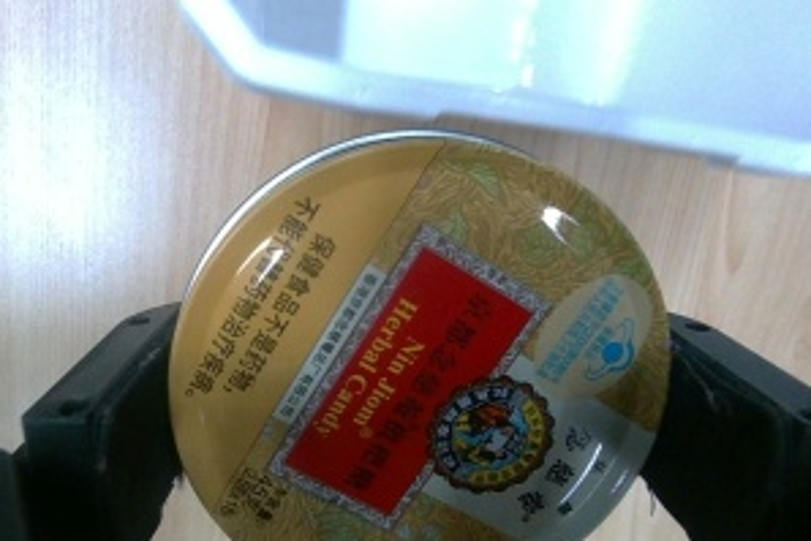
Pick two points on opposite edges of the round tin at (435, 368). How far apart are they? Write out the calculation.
Actual size ~ 5.8 cm
Edge pixels: (175, 368), (668, 368)
Size in the image = 668 - 175 = 493 px
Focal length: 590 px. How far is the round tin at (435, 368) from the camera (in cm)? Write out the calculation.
Depth = focal length * actual size / size in the image = 590 * 5.8 / 493 = 6.9 cm
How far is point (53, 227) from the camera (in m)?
0.23
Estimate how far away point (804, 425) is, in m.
0.06
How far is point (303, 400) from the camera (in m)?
0.07
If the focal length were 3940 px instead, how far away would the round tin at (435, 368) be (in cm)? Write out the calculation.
Depth = focal length * actual size / size in the image = 3940 * 5.8 / 493 = 46.4 cm
